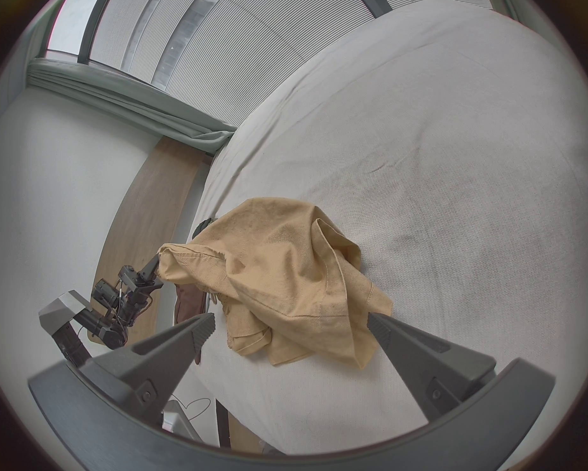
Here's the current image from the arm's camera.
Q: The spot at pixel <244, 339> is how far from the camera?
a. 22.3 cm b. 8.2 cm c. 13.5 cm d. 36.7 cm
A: a
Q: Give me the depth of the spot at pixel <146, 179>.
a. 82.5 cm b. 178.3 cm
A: a
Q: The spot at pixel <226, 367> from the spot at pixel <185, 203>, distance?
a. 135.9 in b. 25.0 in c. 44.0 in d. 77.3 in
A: c
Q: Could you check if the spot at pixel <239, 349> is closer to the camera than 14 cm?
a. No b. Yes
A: a
